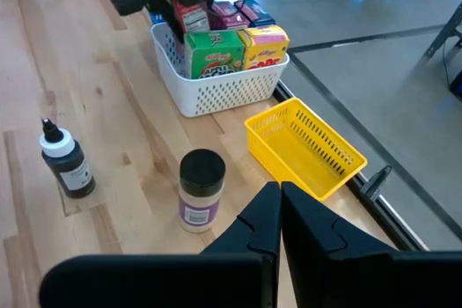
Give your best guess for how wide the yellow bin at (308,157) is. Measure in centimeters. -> 15.9 centimeters.
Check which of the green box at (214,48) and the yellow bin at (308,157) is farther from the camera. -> The yellow bin.
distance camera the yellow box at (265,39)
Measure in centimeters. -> 41.2 centimeters.
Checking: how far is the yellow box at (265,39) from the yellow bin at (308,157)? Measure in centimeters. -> 19.0 centimeters.
